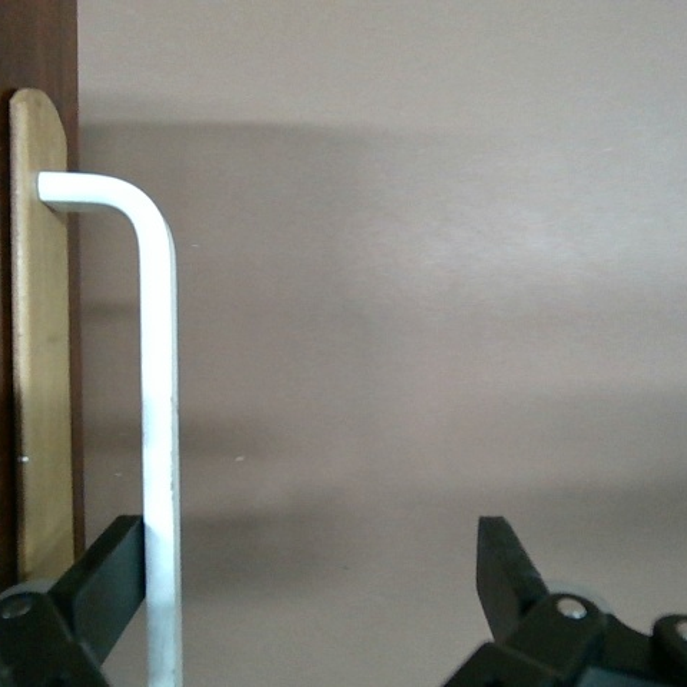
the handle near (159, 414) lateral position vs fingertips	Left 1.4in
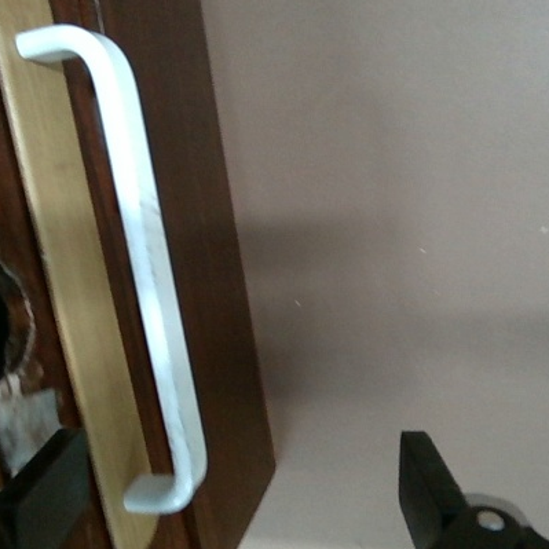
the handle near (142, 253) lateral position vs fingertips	Left 1.2in
